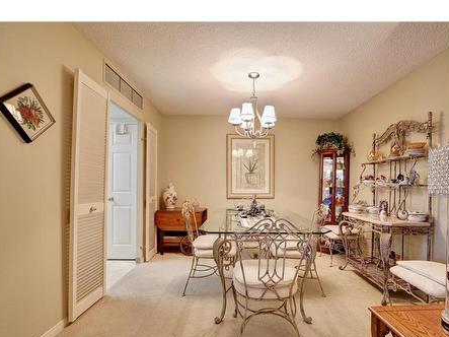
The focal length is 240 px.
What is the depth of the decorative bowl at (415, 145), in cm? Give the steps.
Edge pixels: (406, 145), (426, 144)
True size ≈ 21.0 cm
Apparent size = √((426 − 406)² + (145 − 144)²) = 20 px
Distance from the camera = focal length × true size ÷ apparent size = 240 × 21.0 ÷ 20 = 252.0 cm
